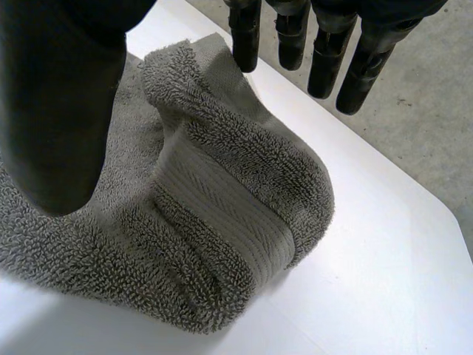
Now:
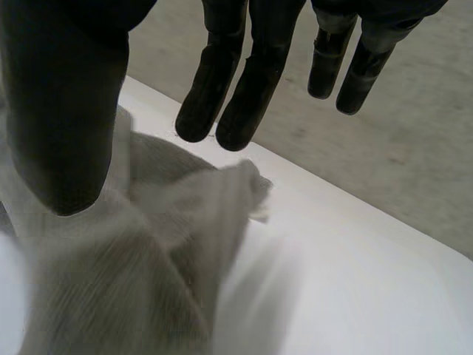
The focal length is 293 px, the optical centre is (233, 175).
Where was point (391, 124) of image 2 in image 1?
[409, 60]
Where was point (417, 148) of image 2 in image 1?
[429, 90]
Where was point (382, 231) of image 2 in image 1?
[369, 166]
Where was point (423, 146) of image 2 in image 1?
[436, 88]
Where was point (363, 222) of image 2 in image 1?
[354, 155]
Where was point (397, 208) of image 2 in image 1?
[393, 149]
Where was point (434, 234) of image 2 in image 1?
[421, 180]
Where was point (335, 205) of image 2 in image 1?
[330, 135]
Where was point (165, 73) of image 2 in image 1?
out of view
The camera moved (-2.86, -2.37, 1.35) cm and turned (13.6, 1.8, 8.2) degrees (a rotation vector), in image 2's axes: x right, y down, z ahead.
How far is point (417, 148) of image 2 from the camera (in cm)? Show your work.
In image 1: (429, 90)
Lens distortion: small
Without the rotation = (429, 90) rotated by (-13.6, -1.8, -8.2) degrees = (399, 138)
Disparity in x = 399 - 417 = -18 px
Pixels from centre = 399 - 233 = 166 px
Depth = (focal length * move right - pixels from centre * move ahead) / disparity = (293 * (-2.86) - 166 * 1.35) / (-18) = (-837.98 - 224.1) / (-18) = -1062.08 / (-18) = 59.0 cm
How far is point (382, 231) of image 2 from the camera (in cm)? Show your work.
In image 1: (369, 166)
Lens distortion: small
Without the rotation = (369, 166) rotated by (-13.6, -1.8, -8.2) degrees = (362, 217)
Disparity in x = 362 - 382 = -20 px
Pixels from centre = 362 - 233 = 129 px
Depth = (focal length * move right - pixels from centre * move ahead) / disparity = (293 * (-2.86) - 129 * 1.35) / (-20) = (-837.98 - 174.15) / (-20) = -1012.13 / (-20) = 50.6 cm
